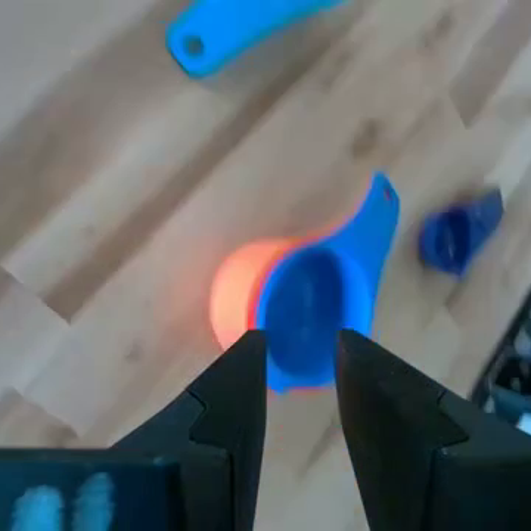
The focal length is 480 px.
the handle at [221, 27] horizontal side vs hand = left
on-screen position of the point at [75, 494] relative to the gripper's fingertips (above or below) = below
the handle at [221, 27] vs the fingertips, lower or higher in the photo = higher
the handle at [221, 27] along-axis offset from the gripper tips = 19.3 centimeters
